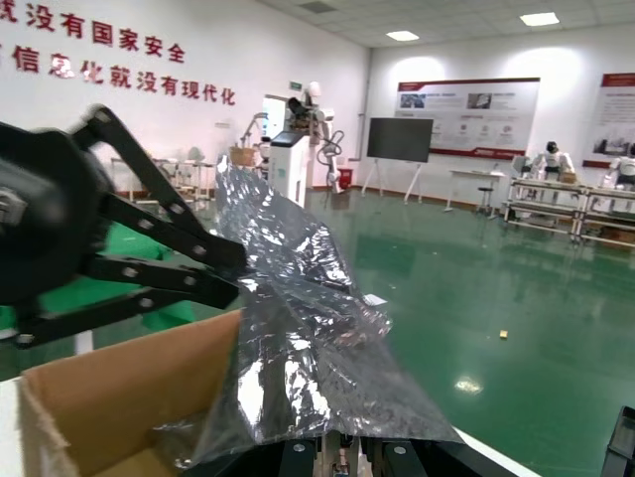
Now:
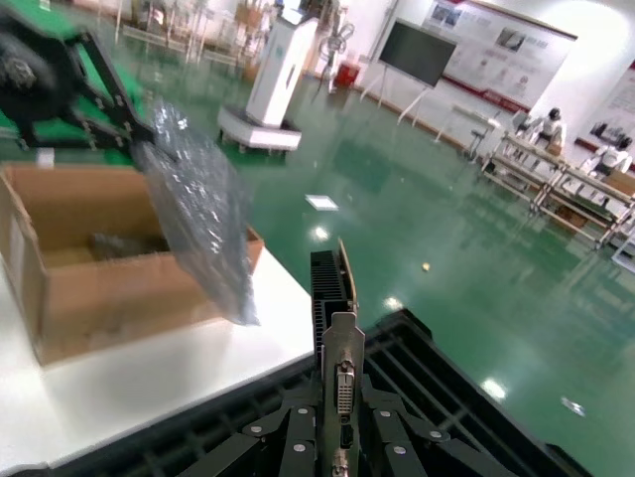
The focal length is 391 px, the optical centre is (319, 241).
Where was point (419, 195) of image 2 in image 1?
[456, 263]
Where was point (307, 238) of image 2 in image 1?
hidden
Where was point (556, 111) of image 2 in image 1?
[552, 144]
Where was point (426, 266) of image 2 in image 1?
[503, 334]
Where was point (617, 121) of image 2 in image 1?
[615, 133]
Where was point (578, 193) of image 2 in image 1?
[613, 209]
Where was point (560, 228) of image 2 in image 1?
[611, 249]
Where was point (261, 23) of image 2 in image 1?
[254, 159]
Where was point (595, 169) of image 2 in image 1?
[619, 182]
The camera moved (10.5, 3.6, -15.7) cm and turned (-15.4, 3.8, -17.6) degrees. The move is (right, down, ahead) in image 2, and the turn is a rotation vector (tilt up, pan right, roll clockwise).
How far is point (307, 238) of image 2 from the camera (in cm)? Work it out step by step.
In image 1: hidden, so can't triangulate
Estimated depth ≈ 259.0 cm
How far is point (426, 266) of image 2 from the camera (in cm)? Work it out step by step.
In image 1: (503, 334)
Lens distortion: small
Corrected for the turn = (503, 334) rotated by (15.4, -3.8, 17.6) degrees = (447, 271)
Shift in x = 447 - 426 = 21 px
Pixels from centre = 447 - 319 = 128 px
Depth = (focal length × move right - pixels from centre × move ahead) / shift = (391 × 10.5 - 128 × (-15.7)) / 21 = (4105.5 - (-2009.6)) / 21 = 6115.1 / 21 = 291.2 cm
